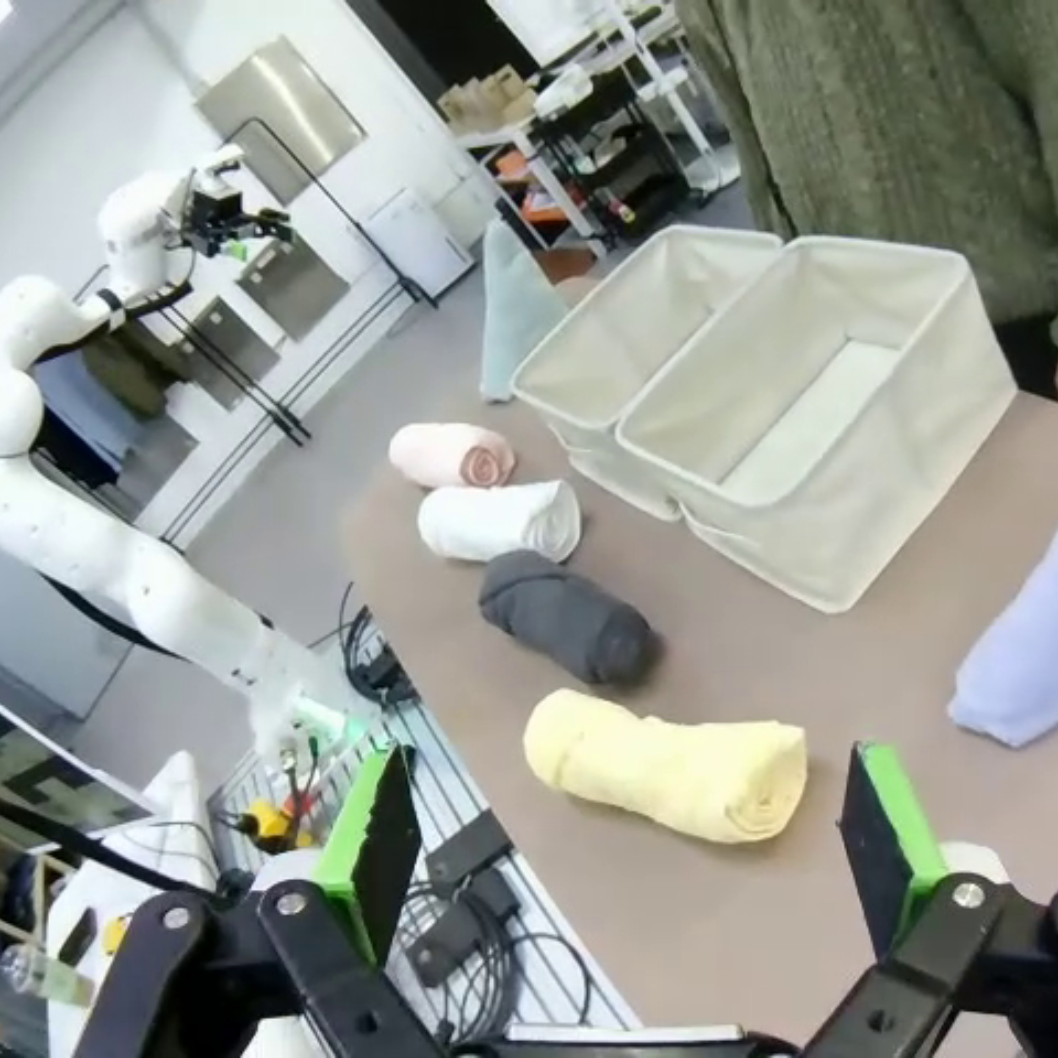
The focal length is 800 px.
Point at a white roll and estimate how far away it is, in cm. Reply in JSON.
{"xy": [466, 523], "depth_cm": 87.6}
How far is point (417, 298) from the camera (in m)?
4.377
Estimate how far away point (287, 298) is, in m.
4.032
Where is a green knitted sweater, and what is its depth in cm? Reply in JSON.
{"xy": [986, 131], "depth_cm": 55.7}
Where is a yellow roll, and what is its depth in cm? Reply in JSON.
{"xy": [726, 783], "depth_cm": 49.8}
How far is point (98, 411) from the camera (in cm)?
357.3
